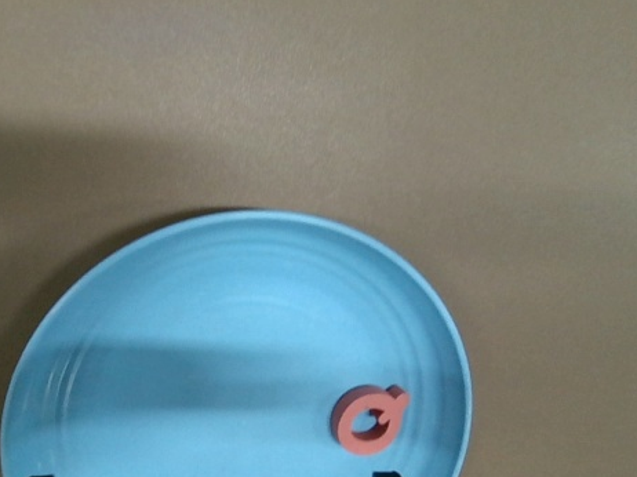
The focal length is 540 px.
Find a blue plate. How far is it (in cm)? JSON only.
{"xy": [153, 367], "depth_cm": 22.5}
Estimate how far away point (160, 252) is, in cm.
20.3
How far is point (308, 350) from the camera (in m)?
0.24
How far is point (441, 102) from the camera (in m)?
0.22
